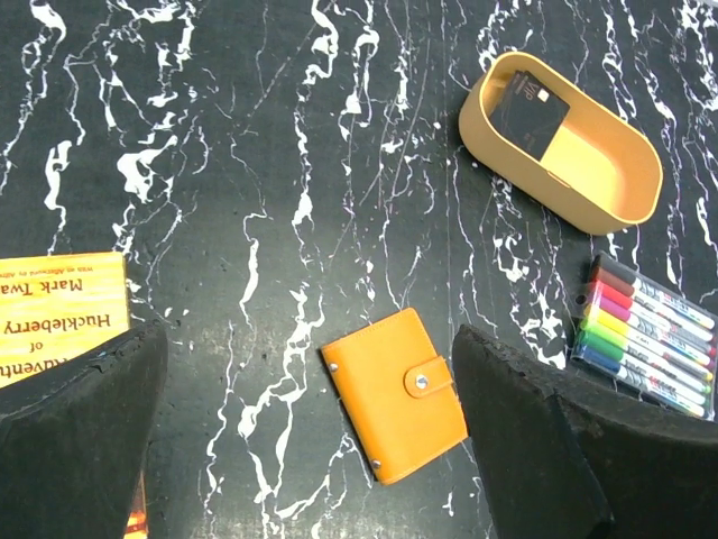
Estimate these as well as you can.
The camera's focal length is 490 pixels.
### open gripper how much for the cards? Measure in cm.
roughly 5.8 cm

### Which is farther away in this picture, the cards or the wallet?
I'd go with the cards.

### distance from camera to the tray? Measure in cm.
It's about 46.0 cm away.

### How far apart are the wallet located at (396, 393) and the orange printed booklet located at (19, 320) in real space, point to point? Measure in cm.
approx 24.7 cm

